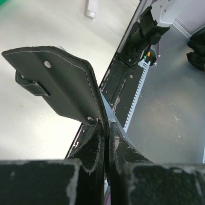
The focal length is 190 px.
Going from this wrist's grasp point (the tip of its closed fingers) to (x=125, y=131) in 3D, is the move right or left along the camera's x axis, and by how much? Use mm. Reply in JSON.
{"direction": "right", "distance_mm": 63}

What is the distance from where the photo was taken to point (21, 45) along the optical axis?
46.1 cm

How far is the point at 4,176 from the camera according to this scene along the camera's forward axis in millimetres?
33

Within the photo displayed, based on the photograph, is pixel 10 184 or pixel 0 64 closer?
pixel 10 184

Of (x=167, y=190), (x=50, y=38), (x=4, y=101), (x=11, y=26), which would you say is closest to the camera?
(x=167, y=190)

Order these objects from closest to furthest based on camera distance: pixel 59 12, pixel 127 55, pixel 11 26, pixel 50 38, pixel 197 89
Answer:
1. pixel 11 26
2. pixel 50 38
3. pixel 59 12
4. pixel 127 55
5. pixel 197 89

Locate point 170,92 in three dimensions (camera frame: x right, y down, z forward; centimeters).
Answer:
(25.1, -3.7, 66.9)

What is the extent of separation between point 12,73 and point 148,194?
463 millimetres

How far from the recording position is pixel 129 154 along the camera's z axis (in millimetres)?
84

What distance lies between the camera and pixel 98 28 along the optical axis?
1.941 feet

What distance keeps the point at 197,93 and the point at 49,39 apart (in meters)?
0.604

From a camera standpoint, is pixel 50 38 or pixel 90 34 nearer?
pixel 50 38

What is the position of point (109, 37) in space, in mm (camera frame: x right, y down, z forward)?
(22, -211, 602)

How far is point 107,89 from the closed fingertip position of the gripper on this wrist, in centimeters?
39.6

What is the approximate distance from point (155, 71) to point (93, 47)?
24.7cm

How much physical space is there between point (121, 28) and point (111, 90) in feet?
0.805

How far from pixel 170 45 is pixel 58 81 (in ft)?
2.300

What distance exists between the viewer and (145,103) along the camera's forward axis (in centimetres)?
59.7

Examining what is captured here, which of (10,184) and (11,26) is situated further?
(11,26)

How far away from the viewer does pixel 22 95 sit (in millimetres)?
429

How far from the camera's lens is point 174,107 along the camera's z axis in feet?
2.156

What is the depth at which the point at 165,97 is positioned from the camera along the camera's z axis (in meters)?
0.650

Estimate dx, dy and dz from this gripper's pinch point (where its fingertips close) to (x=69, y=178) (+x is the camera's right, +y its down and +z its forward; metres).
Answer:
(-0.010, -0.006, -0.116)

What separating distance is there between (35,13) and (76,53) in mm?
148

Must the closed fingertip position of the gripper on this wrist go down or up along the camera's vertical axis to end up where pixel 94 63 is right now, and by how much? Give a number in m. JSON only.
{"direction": "up", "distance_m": 0.133}

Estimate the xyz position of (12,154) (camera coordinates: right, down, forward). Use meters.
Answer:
(-0.185, 0.108, 0.388)

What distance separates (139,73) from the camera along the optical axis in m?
0.618
